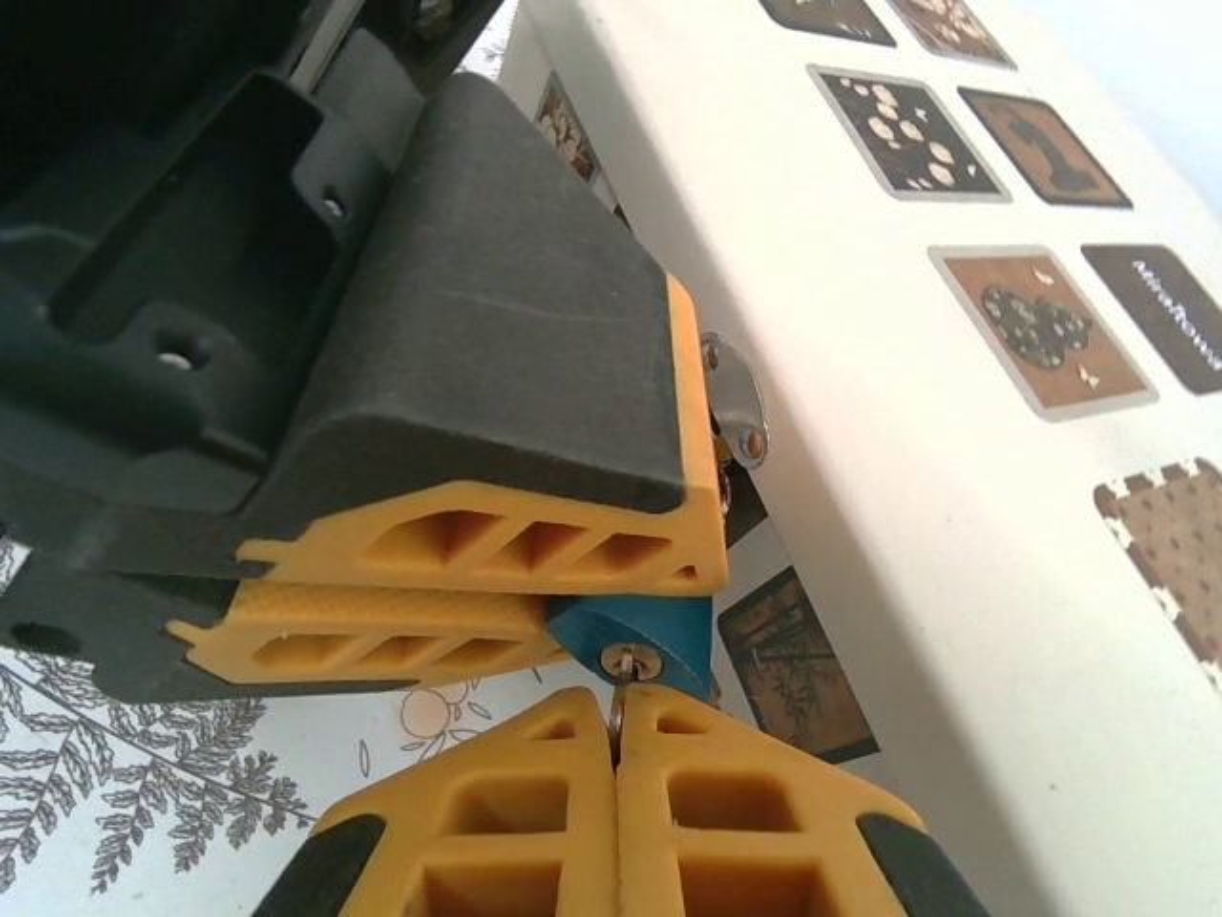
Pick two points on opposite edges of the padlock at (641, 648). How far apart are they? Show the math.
True span: about 2.0 cm
Opposite edges: (566, 648), (711, 648)
Apparent span = 711 - 566 = 145 px
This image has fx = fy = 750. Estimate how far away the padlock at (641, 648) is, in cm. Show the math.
Distance from the camera = focal length * true span / apparent span = 750 * 2.0 / 145 = 10.3 cm
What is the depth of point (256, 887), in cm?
13.2
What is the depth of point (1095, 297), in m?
0.153
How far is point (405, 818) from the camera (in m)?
0.064
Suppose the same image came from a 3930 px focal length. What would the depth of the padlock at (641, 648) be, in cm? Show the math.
Distance from the camera = focal length * true span / apparent span = 3930 * 2.0 / 145 = 54.2 cm
